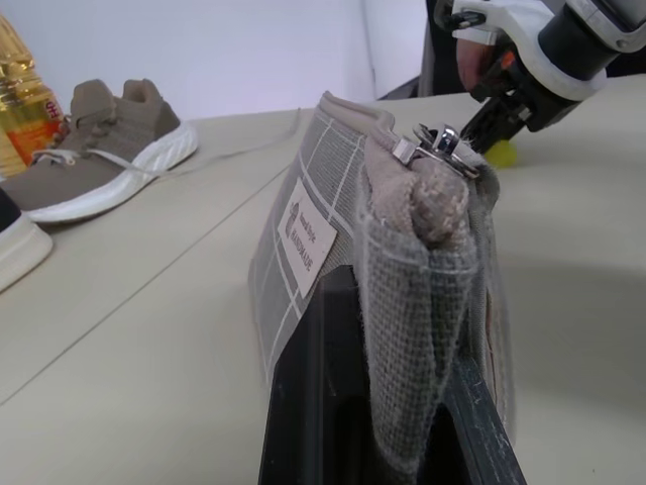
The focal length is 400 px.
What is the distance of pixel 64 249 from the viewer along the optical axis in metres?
0.362

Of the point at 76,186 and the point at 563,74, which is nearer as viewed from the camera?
the point at 563,74

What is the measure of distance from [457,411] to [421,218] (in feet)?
0.096

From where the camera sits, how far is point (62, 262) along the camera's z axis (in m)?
0.342

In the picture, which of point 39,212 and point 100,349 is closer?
point 100,349

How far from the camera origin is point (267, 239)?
0.197 m

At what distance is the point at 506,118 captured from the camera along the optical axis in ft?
0.946

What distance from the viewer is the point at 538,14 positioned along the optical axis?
10.44 inches

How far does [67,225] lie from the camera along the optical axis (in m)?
0.409

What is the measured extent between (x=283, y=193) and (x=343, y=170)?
2.33 inches

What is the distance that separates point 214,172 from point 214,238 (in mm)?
166

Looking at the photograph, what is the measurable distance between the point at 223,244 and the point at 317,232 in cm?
18.4

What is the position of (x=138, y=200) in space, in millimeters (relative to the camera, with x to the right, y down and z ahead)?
(-198, -48, 430)

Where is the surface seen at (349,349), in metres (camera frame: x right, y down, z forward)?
(0.004, 0.017, 0.064)

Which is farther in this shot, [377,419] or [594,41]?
[594,41]

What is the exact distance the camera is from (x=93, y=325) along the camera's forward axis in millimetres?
252

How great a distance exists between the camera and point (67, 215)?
1.270ft

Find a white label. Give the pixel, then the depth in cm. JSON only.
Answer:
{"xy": [305, 241], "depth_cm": 14.8}
